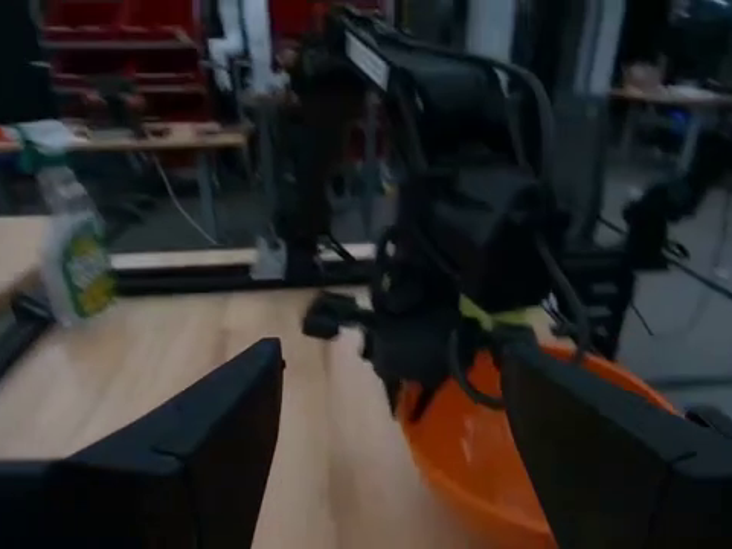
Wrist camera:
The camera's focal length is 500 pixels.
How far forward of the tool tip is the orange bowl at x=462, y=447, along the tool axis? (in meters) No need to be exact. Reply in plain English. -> Along the tool axis, the orange bowl at x=462, y=447 sits beyond the tool tip by 0.27 meters.
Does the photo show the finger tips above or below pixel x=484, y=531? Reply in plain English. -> The finger tips appear above pixel x=484, y=531 in the photo.
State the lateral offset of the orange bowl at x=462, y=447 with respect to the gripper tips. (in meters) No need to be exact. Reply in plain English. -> Centering the tool tip on the orange bowl at x=462, y=447 calls for a sideways translation of 0.08 meters right.
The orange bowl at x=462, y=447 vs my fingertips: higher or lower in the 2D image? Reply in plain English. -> In the 2D image, the orange bowl at x=462, y=447 appears lower than the fingertips.
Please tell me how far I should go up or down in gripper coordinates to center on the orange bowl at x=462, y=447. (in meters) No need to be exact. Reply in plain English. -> The up/down move of the end effector in its own frame that lines it up with the orange bowl at x=462, y=447 is 0.24 meters down.
